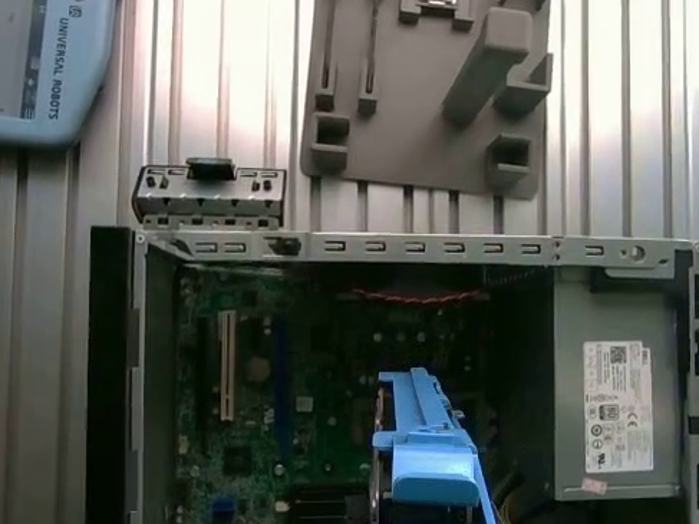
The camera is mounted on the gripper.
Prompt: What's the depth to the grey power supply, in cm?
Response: approx. 33.8 cm

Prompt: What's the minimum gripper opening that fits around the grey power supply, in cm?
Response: approx. 10.3 cm

